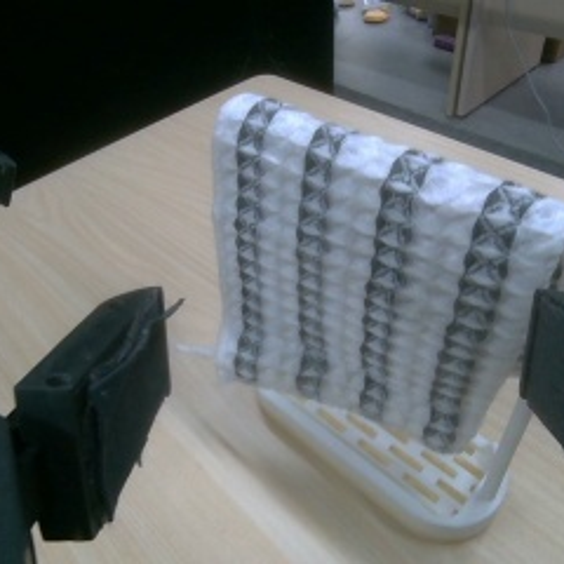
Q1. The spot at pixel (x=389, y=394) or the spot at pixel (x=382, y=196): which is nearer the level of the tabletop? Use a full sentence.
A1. Of the spot at pixel (x=389, y=394) and the spot at pixel (x=382, y=196), the spot at pixel (x=389, y=394) is lower.

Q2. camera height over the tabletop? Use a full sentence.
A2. The lens's height over the tabletop is 11.4 inches.

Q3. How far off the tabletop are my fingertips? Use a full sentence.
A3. The tool tip's height over the tabletop is 8.0 inches.

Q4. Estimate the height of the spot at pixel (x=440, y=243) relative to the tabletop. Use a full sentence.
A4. The spot at pixel (x=440, y=243) is 7.0 inches above the tabletop.

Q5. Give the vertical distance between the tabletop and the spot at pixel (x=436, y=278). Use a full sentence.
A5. Relative to the tabletop, the height of the spot at pixel (x=436, y=278) is 6.5 inches.

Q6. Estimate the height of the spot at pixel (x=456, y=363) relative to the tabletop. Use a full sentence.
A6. Relative to the tabletop, the height of the spot at pixel (x=456, y=363) is 4.9 inches.

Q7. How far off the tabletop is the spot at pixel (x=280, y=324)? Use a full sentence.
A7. Relative to the tabletop, the height of the spot at pixel (x=280, y=324) is 3.9 inches.

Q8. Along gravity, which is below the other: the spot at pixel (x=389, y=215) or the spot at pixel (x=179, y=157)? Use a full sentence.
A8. The one that's lower is the spot at pixel (x=179, y=157).

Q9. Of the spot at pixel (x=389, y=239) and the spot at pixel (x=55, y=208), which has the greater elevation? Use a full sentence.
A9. The one that's higher is the spot at pixel (x=389, y=239).

